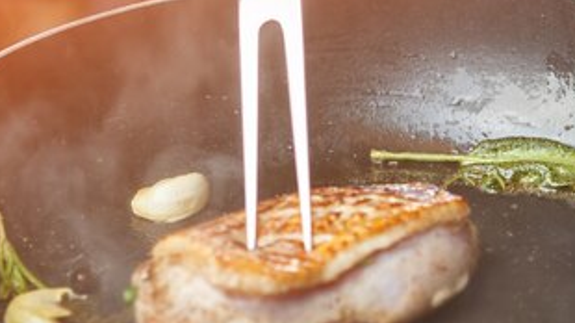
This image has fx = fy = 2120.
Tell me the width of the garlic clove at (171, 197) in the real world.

1.4 centimeters

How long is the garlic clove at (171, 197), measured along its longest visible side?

2.7 centimeters

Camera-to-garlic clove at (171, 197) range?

68.3 centimeters

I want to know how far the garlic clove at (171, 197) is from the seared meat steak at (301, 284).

9.6 centimeters

